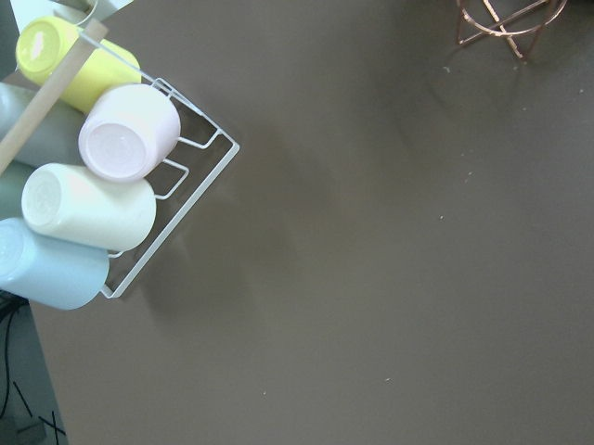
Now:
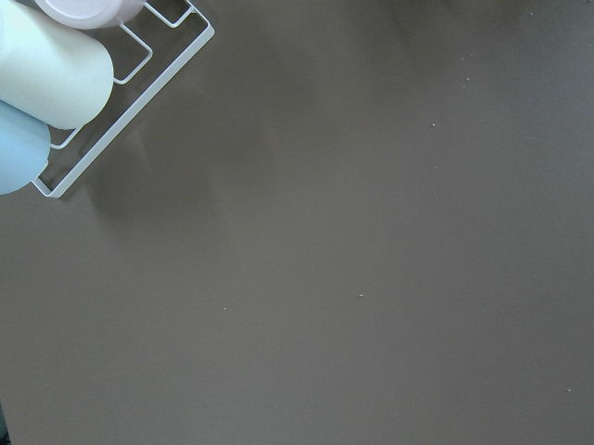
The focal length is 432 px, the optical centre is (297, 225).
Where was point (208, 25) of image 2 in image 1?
[234, 143]
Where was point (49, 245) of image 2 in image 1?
[112, 339]
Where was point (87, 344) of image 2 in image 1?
[146, 427]
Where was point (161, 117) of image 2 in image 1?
[200, 223]
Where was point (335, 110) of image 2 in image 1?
[349, 209]
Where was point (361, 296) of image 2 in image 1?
[385, 381]
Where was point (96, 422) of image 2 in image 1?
out of view
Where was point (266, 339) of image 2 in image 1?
[301, 423]
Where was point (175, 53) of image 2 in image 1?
[209, 167]
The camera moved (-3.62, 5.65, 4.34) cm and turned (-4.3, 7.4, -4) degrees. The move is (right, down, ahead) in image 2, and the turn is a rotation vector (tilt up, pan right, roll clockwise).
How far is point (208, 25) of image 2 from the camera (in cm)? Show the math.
In image 1: (234, 143)
Lens distortion: small
With the camera's turn undone = (234, 143) rotated by (4.3, -7.4, 4) degrees = (181, 100)
Parallax in y = 100 − 25 = 75 px
Pixels from centre = 100 − 225 = -125 px
Depth = (focal length × move down − pixels from centre × move ahead) / parallax = (432 × 5.65 − (-125) × 4.34) / 75 = (2440.8 − (-542.5)) / 75 = 2983.3 / 75 = 39.8 cm
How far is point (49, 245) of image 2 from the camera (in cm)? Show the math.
In image 1: (112, 339)
Lens distortion: small
With the camera's turn undone = (112, 339) rotated by (4.3, -7.4, 4) degrees = (38, 296)
Parallax in y = 296 − 245 = 51 px
Pixels from centre = 296 − 225 = 71 px
Depth = (focal length × move down − pixels from centre × move ahead) / parallax = (432 × 5.65 − 71 × 4.34) / 51 = (2440.8 − 308.14) / 51 = 2132.66 / 51 = 41.8 cm
